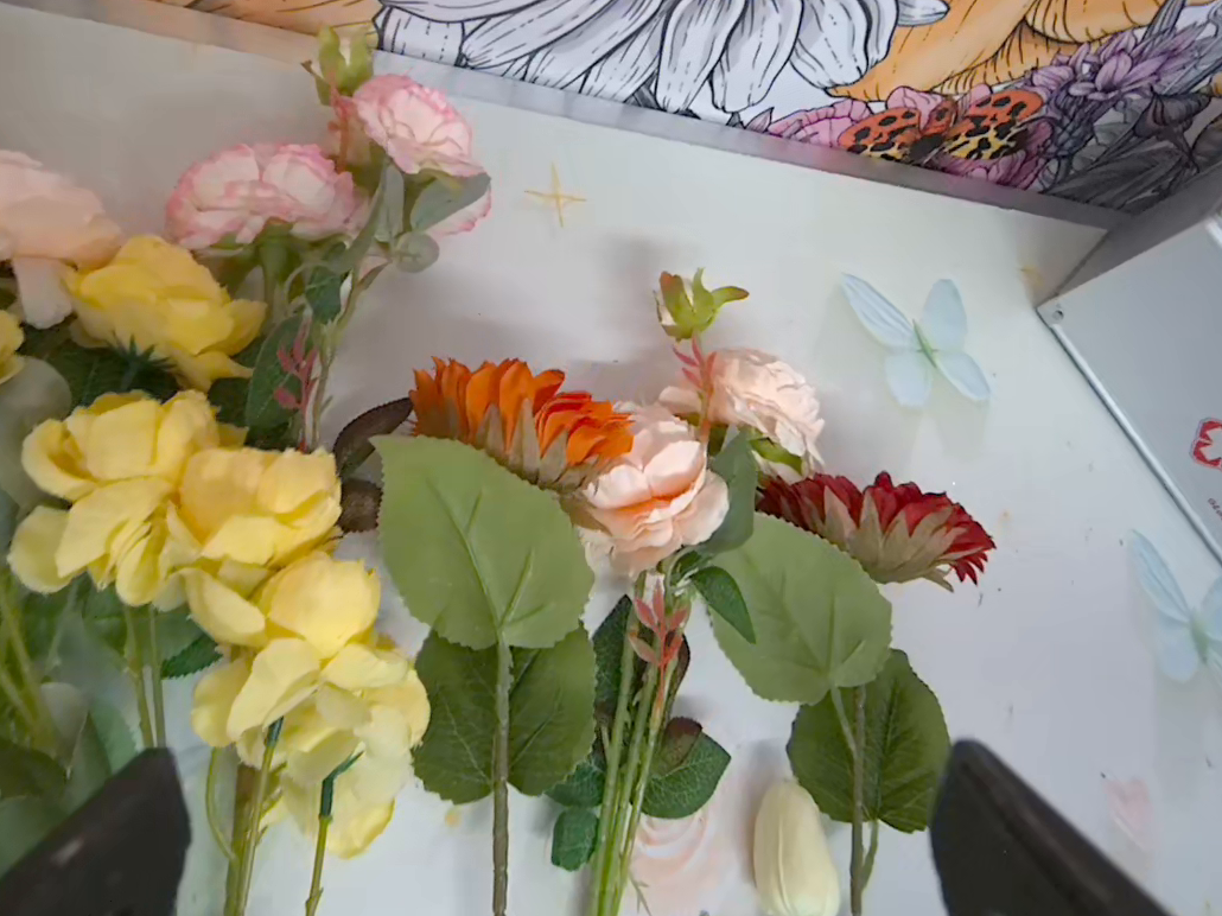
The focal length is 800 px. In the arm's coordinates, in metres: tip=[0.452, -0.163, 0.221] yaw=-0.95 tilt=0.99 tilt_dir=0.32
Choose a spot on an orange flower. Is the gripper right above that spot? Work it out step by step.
Orange flower: at (551, 433)
Spot straight below the gripper: (329, 775)
Gap right in the image ≈ 0.058 m
Gap up in the image ≈ 0.101 m
Image right, in the arm's axes = (cos(yaw), sin(yaw)) = (cos(-0.95), sin(-0.95)) = (0.582, -0.813)
Image up, in the arm's axes = (-sin(yaw), cos(yaw)) = (0.813, 0.582)
Move = gap right · image right + gap up · image up = 0.058 · (0.582, -0.813) + 0.101 · (0.813, 0.582) = (0.116, 0.012) m
Target = tip + move = (0.452, -0.163) + (0.116, 0.012) = (0.568, -0.151) m
Distance to move = √(0.116² + 0.012²) = 0.117 m
Lined up (within 0.02 m)? 0.117 ≥ 0.02, so no
